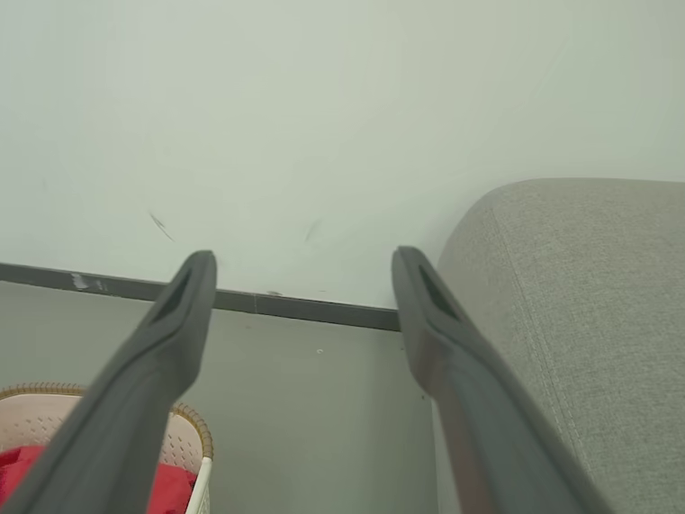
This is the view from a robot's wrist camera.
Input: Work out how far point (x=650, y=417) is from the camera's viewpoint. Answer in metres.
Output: I'd estimate 0.254 metres.
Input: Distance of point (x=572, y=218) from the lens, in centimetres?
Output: Its depth is about 40.8 centimetres.
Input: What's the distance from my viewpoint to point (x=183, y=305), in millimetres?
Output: It's about 85 millimetres away.
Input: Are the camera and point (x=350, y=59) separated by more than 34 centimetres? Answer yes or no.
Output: yes
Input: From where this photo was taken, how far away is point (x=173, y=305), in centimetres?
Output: It's about 8.7 centimetres away.
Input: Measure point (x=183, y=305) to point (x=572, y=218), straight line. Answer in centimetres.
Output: Estimated: 39.6 centimetres.
